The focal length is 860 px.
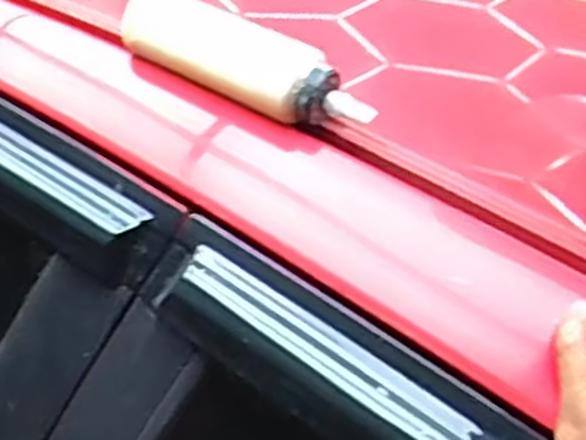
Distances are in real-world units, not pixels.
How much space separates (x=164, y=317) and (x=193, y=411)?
8.6 cm

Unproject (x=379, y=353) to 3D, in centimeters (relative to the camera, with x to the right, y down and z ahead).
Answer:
(5.1, 8.1, 53.3)

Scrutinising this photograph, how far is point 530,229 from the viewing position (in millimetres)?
595

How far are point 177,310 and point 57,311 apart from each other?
0.124 meters

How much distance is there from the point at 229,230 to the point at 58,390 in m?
0.204

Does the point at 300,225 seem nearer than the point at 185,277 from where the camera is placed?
No

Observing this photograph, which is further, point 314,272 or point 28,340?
point 28,340

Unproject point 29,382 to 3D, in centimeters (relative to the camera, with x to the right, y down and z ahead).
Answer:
(-21.4, 13.3, 67.4)

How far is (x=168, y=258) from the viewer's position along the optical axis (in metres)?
0.595

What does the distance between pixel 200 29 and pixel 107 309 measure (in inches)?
8.58

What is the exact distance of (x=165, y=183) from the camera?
1.980 feet

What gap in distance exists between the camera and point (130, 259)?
607 millimetres

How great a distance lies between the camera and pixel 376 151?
0.637 metres

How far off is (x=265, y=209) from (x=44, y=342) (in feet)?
0.806

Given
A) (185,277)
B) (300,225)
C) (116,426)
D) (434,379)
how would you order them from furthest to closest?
(300,225)
(116,426)
(185,277)
(434,379)

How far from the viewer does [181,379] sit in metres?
0.597

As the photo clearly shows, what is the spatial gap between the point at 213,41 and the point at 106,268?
0.603ft

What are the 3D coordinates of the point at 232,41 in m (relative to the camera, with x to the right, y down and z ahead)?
(-0.045, -0.129, 0.629)

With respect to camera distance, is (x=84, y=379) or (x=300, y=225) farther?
(x=300, y=225)

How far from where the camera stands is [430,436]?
1.706 feet

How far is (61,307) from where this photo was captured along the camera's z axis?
25.36 inches

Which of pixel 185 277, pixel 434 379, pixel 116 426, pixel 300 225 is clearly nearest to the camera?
pixel 434 379

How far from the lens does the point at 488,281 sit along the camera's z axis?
1.954 feet
